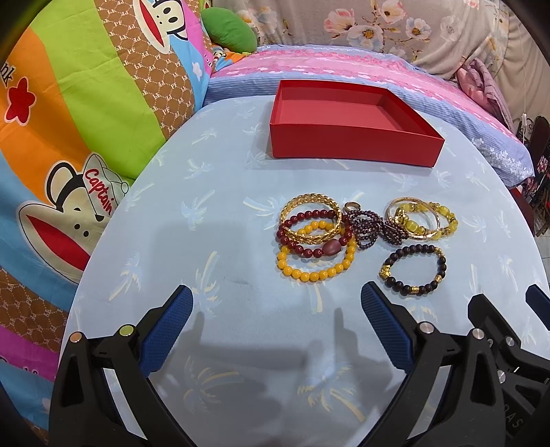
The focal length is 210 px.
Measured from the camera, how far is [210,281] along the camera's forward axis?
0.17 metres

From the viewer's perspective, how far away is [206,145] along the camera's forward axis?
0.30 m

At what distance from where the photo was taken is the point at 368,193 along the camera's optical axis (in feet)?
0.71

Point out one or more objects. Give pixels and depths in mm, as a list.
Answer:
- empty red cardboard box [353,138]: 227 mm
- pale blue palm-print tablecloth [206,241]: 192 mm

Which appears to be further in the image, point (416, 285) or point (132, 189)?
point (132, 189)

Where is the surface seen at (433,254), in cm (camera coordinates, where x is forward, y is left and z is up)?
(16.3, -15.6, -3.1)

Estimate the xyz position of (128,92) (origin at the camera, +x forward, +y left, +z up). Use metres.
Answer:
(0.239, 0.245, 0.219)

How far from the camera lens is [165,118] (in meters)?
0.33

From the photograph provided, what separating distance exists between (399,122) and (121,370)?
0.48 meters

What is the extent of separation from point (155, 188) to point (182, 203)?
0.208ft

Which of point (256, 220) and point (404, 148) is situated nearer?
point (256, 220)

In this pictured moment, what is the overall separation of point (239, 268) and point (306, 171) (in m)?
0.14

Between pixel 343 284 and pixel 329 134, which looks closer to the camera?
pixel 343 284

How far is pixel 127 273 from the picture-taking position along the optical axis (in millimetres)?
171

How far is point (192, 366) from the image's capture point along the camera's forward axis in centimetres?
12.2

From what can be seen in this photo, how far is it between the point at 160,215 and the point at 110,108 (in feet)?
0.68

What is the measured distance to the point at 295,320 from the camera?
14.3 cm

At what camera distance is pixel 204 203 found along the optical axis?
223 millimetres
